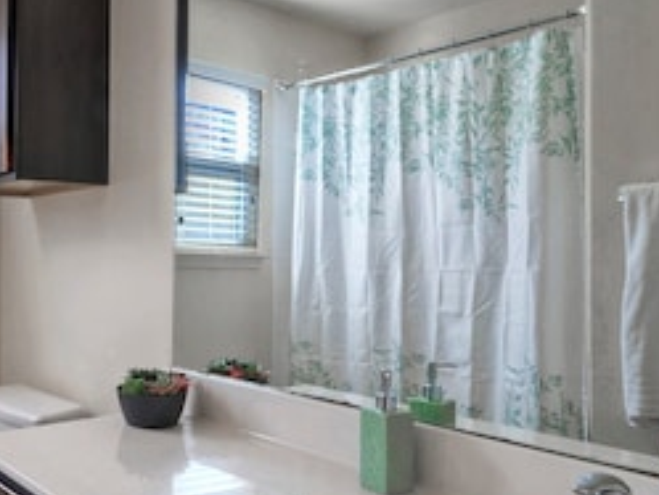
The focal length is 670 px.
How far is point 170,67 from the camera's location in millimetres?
1713

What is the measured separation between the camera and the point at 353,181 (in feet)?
4.84

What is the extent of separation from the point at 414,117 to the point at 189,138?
0.60 m

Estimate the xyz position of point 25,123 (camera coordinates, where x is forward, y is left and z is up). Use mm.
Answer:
(1701, 837, 346)

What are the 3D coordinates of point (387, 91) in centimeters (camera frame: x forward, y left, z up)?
(141, -9, 30)

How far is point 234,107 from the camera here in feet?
5.43

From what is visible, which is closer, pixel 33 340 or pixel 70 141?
pixel 70 141

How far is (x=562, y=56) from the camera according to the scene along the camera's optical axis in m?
1.18

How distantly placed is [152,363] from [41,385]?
65 centimetres

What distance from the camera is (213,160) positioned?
168 centimetres

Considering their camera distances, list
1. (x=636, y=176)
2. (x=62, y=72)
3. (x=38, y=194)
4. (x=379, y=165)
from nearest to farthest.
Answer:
(x=636, y=176)
(x=379, y=165)
(x=62, y=72)
(x=38, y=194)

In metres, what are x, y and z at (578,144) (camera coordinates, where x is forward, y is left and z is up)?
(1.16, -0.34, 0.15)

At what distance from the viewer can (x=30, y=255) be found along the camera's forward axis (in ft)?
7.28

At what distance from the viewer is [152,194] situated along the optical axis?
5.80 feet

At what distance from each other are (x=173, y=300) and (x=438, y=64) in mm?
837

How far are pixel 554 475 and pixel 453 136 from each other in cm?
59

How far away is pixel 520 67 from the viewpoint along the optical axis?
123 cm

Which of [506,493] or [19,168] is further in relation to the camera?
[19,168]

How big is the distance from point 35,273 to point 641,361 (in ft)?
6.01

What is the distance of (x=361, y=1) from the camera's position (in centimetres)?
145

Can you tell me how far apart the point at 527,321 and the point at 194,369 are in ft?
2.71

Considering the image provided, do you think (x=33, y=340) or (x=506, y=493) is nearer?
(x=506, y=493)

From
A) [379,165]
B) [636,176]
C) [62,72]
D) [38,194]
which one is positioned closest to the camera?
[636,176]
